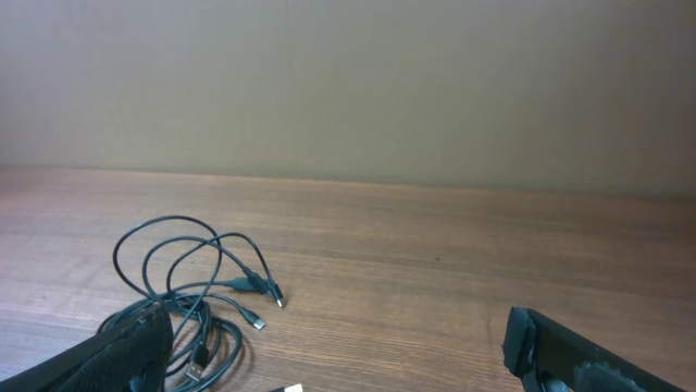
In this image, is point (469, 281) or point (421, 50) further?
point (421, 50)

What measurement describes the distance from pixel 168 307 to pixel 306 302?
0.464 feet

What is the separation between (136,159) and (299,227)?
0.440 m

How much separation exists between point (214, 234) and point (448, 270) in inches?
12.31

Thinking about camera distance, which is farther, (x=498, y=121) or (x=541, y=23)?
(x=498, y=121)

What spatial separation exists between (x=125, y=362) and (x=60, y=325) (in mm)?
371

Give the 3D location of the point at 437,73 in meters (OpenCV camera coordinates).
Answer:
(0.146, -0.191, 0.551)

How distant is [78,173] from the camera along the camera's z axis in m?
0.718

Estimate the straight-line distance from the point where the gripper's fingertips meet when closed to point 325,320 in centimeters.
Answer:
26.5

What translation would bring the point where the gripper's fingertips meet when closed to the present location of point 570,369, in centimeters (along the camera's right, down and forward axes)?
(4.7, 0.1, -2.3)

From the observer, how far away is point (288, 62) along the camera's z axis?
583 millimetres

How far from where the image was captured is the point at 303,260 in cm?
43.4

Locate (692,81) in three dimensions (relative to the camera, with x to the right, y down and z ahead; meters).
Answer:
(0.493, -0.162, 0.497)

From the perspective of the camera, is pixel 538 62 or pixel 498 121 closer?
pixel 538 62

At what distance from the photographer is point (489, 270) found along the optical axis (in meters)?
0.408

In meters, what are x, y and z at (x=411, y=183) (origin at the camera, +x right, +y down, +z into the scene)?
(0.121, -0.021, 0.637)

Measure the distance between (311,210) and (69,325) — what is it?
0.318 metres

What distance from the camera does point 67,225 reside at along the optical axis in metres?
0.524

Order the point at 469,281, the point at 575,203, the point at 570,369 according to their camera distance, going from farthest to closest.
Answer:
the point at 575,203 → the point at 469,281 → the point at 570,369

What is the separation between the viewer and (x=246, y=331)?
1.096 feet

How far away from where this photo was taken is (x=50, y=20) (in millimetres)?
619

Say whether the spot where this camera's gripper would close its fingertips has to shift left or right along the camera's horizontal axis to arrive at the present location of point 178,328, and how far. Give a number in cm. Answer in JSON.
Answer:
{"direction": "left", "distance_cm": 15.7}

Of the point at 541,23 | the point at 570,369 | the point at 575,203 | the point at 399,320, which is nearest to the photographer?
the point at 570,369

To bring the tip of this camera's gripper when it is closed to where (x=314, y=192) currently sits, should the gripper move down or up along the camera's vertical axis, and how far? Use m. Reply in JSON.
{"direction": "up", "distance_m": 0.040}

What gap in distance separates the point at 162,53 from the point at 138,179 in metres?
0.240

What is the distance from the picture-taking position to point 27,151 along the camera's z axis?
0.760m

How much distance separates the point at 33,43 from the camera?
0.645 meters
